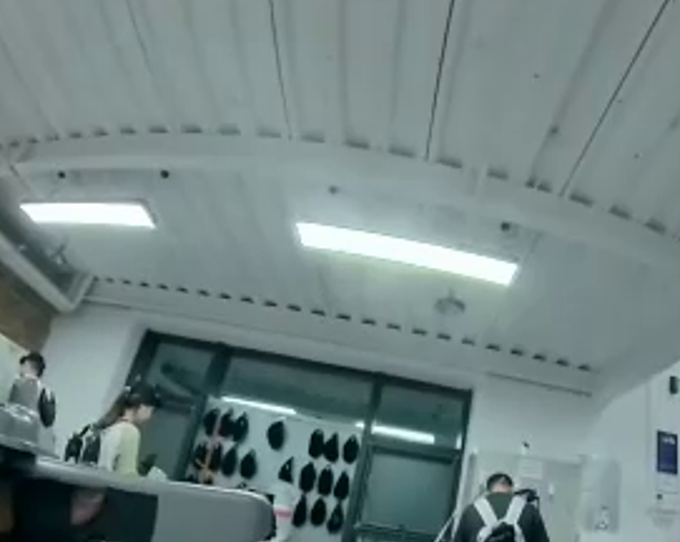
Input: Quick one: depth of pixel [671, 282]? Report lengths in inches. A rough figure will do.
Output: 74
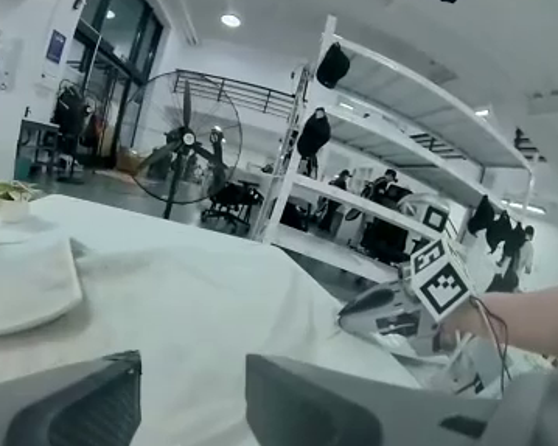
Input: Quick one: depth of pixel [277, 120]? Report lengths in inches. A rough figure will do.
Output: 279
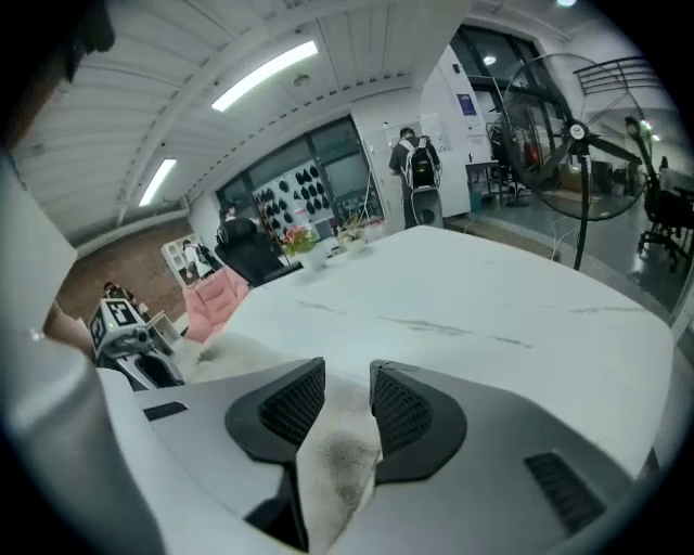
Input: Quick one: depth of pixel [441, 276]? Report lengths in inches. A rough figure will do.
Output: 10
